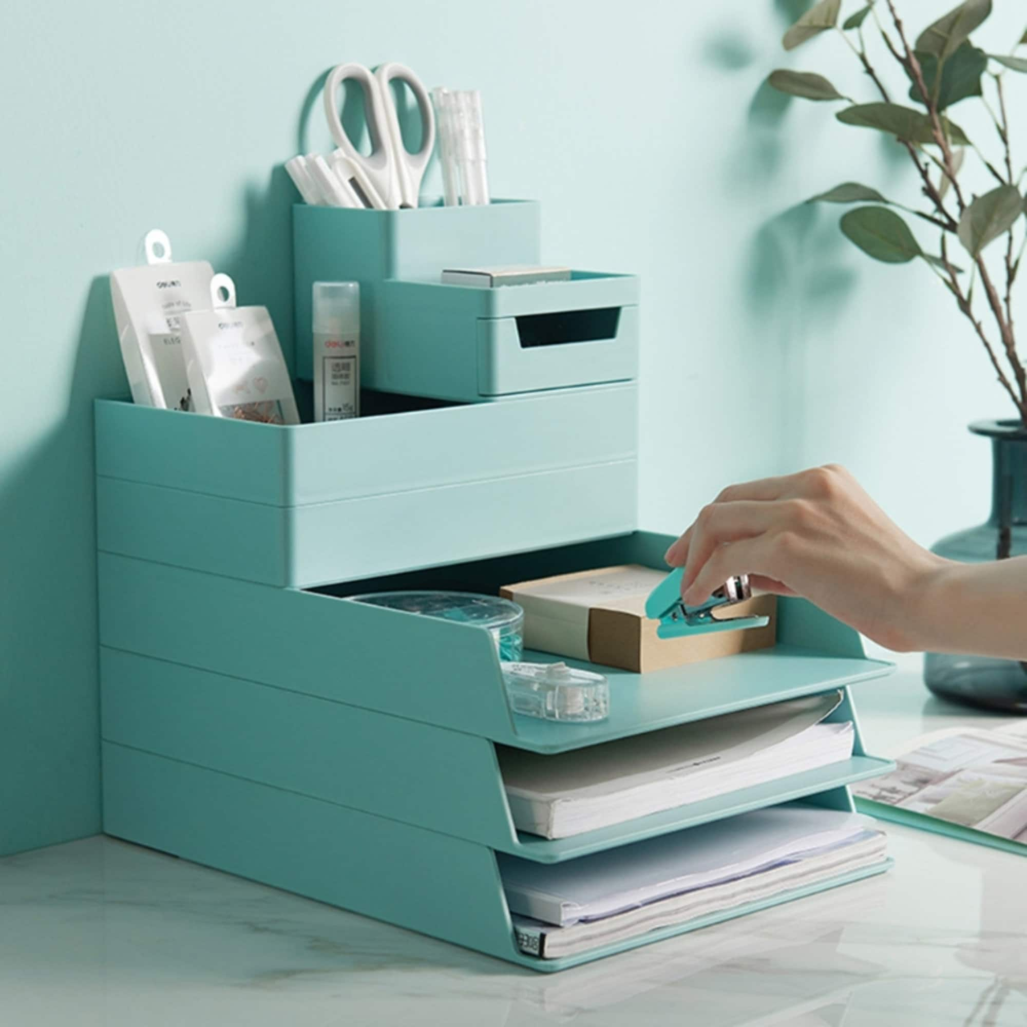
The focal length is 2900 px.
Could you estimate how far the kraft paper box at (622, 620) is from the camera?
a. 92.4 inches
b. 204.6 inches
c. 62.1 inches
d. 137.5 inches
c. 62.1 inches
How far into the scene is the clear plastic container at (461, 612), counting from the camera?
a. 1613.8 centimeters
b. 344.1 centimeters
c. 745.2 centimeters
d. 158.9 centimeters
d. 158.9 centimeters
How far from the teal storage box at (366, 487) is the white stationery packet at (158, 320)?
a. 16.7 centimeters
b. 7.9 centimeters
a. 16.7 centimeters
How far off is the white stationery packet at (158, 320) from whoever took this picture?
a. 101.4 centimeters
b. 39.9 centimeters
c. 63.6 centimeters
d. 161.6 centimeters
d. 161.6 centimeters
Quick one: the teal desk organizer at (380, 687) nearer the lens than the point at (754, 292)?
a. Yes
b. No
a. Yes
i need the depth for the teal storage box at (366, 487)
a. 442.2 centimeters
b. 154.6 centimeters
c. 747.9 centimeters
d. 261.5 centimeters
b. 154.6 centimeters
